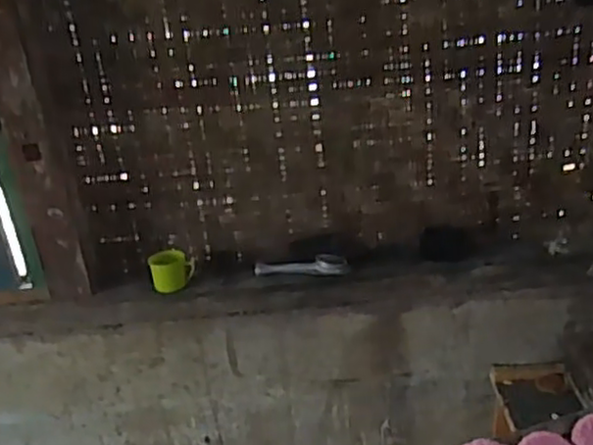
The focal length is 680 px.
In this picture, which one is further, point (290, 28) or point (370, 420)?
point (370, 420)

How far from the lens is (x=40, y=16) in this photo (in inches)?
51.20

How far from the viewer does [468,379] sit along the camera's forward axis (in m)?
1.445

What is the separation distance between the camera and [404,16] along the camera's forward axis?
1321 millimetres

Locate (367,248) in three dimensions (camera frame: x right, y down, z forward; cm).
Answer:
(15.3, 5.9, 146.4)

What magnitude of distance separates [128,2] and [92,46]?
4.37 inches

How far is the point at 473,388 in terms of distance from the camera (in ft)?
4.735

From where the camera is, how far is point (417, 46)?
4.395 ft

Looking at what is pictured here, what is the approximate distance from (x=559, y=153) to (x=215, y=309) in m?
0.791

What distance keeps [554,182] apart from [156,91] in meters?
0.851

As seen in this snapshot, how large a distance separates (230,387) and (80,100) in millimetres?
670

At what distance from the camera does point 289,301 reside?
4.623 feet

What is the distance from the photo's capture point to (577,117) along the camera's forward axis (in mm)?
1404

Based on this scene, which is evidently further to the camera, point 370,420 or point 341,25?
point 370,420

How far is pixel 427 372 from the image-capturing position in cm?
145.3

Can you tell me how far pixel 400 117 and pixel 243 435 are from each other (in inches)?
30.56

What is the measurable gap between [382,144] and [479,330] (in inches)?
17.21

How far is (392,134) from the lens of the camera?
4.626 ft

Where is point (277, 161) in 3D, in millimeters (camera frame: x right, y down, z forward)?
(-38, -124, 1426)

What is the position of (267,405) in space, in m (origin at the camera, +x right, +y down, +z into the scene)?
(-0.063, 0.402, 1.462)
